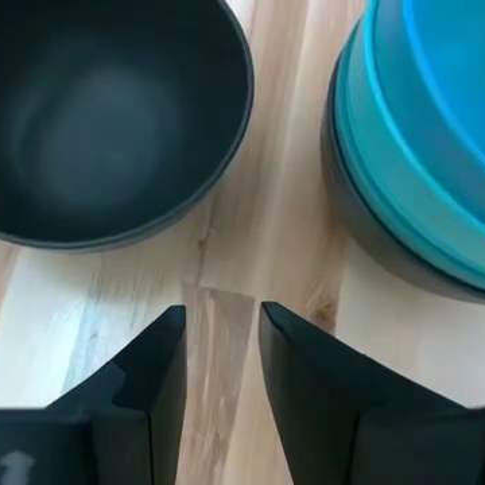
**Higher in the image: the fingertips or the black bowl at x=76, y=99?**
The black bowl at x=76, y=99

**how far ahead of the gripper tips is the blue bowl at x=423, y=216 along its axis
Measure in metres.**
About 0.037 metres

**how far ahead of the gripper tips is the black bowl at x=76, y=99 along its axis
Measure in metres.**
About 0.164 metres

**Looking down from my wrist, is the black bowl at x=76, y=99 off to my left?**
Yes

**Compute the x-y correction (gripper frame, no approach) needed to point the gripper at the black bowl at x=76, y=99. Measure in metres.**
Left by 0.070 metres, up by 0.050 metres

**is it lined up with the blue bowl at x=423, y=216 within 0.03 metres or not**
No

